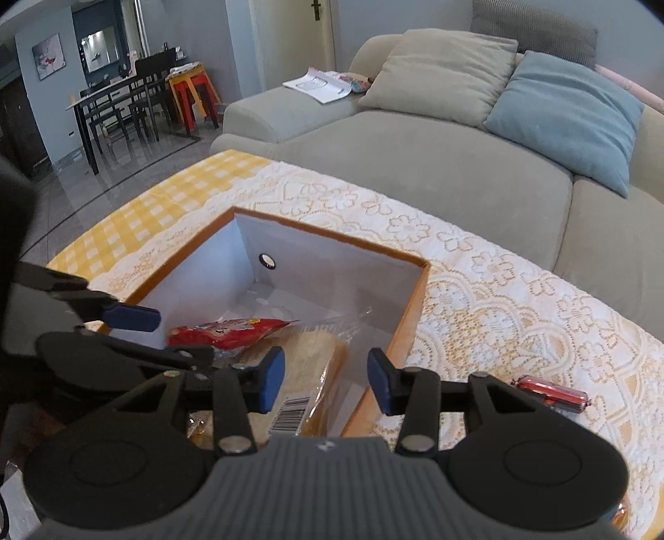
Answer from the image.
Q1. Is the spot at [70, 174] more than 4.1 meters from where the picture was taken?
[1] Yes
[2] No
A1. 2

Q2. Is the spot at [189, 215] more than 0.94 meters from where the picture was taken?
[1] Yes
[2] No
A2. 2

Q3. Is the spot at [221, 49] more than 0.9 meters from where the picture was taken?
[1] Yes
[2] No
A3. 1

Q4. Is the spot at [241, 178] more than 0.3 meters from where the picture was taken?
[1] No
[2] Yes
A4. 2

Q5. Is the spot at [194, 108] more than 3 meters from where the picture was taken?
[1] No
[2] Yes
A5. 1

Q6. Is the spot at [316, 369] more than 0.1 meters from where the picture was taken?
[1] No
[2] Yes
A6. 2

